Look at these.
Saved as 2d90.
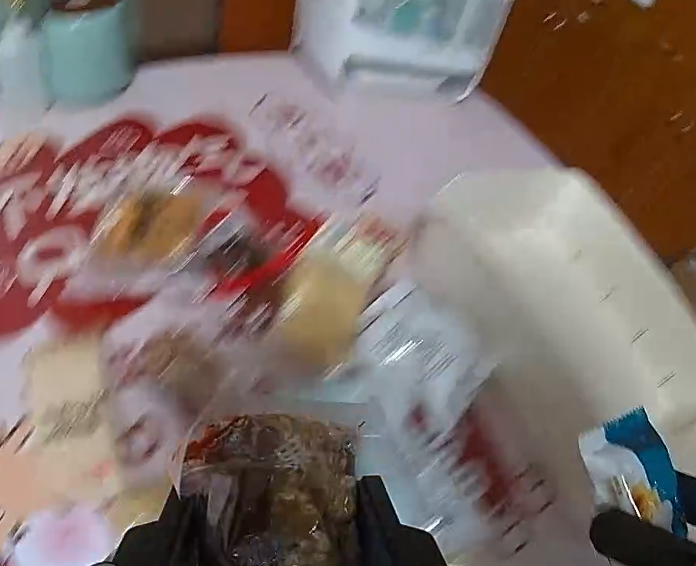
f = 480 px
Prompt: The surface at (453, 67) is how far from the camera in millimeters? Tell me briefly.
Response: About 633 mm from the camera.

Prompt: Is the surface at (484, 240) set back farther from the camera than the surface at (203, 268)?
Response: yep

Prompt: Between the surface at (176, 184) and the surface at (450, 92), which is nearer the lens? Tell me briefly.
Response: Pretty sure it's the surface at (176, 184).

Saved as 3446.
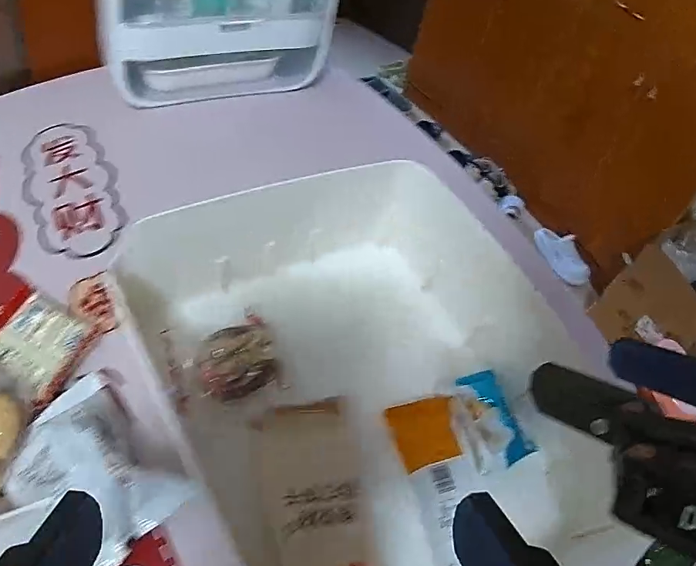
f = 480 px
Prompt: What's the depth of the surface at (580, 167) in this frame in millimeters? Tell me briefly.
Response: Roughly 1605 mm.

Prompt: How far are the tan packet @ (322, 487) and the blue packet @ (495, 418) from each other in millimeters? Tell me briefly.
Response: 129 mm or so.

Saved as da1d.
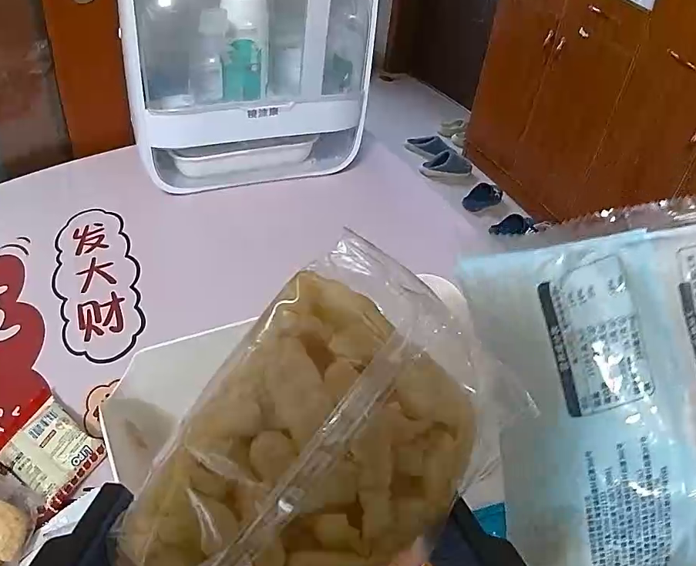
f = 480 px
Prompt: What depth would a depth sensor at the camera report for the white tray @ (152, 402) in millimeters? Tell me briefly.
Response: Around 278 mm.

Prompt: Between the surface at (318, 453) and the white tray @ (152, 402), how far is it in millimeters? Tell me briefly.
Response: Roughly 227 mm.

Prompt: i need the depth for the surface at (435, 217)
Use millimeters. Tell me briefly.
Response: 542 mm.

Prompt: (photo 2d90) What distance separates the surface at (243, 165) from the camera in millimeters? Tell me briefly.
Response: 482 mm.

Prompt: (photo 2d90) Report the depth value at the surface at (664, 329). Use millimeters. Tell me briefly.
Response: 440 mm from the camera.

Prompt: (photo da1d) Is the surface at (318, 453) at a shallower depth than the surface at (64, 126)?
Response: yep

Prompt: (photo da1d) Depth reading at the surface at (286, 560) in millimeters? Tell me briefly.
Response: Roughly 80 mm from the viewpoint.

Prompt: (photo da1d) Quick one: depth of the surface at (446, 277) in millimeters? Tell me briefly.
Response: 471 mm or so.

